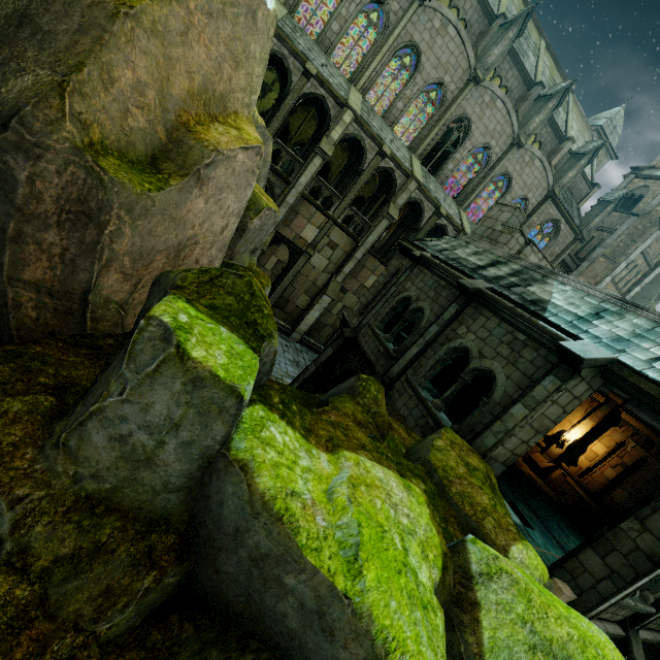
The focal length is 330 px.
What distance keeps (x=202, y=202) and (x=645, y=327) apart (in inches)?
363

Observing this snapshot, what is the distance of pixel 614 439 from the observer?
15.4m

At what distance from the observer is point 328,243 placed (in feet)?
75.5

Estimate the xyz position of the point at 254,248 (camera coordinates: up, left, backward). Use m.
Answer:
(1.61, 1.49, -6.50)

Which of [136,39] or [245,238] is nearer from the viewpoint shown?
[136,39]

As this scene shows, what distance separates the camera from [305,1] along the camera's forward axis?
2984 centimetres

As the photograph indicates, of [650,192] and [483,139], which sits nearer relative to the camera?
[483,139]

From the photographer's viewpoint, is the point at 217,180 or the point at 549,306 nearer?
the point at 217,180

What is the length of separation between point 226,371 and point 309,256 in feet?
69.2

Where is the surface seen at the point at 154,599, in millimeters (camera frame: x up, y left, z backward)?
(-1808, 1179, -2213)

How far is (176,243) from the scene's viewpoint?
396 cm

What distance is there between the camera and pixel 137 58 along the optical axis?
315 centimetres

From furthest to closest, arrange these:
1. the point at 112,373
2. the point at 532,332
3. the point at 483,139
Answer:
1. the point at 483,139
2. the point at 532,332
3. the point at 112,373

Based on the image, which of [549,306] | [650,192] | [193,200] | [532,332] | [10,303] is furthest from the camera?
[650,192]

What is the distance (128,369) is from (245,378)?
78 cm

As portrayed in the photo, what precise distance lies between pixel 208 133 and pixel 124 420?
340cm

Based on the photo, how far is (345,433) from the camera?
3756 millimetres

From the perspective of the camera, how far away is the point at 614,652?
3.21m

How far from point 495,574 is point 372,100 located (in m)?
43.0

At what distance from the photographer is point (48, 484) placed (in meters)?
2.14

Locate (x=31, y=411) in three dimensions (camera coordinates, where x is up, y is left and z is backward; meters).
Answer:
(-0.59, 2.16, -2.39)

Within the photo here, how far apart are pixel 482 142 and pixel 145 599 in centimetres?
3082

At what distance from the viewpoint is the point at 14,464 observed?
2.14 meters
